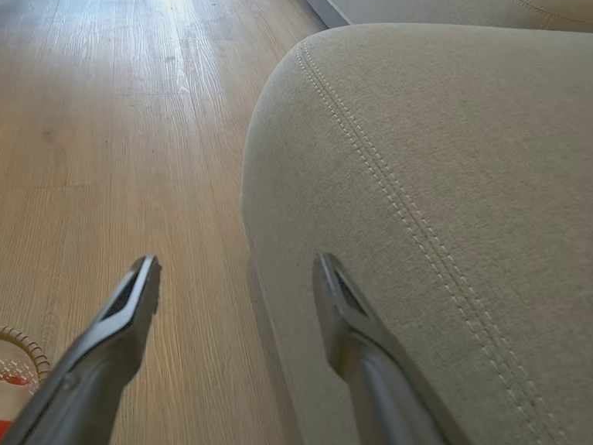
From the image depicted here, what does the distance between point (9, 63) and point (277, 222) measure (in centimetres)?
92.3

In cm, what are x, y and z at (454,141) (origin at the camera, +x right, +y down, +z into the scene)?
(9.5, -5.0, 25.0)

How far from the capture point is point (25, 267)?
19.85 inches

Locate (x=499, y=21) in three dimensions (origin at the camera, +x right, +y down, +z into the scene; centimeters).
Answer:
(31.7, -31.6, 63.8)

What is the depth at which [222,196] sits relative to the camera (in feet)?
2.205

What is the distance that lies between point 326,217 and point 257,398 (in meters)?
0.296

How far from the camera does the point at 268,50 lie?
3.511ft

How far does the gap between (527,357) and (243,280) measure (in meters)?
0.430

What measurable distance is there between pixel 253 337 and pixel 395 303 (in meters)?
0.337

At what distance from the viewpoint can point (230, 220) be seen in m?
0.639

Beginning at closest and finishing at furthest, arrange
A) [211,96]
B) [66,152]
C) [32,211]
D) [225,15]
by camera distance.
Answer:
[32,211], [66,152], [211,96], [225,15]

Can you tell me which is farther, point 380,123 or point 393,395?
point 380,123

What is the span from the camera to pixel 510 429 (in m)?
0.170

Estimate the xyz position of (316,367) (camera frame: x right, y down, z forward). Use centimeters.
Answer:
(1.4, 10.7, 29.6)

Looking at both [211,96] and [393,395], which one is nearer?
[393,395]

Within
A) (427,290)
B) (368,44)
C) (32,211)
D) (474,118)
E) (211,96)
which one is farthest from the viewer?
(211,96)

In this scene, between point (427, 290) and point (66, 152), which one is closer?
point (427, 290)

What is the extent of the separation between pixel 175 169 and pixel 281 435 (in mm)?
467

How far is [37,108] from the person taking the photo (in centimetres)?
73.6

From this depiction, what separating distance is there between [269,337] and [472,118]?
37.0 cm

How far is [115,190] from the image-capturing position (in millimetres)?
630

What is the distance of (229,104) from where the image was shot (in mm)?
864

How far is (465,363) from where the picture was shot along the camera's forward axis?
0.610 feet
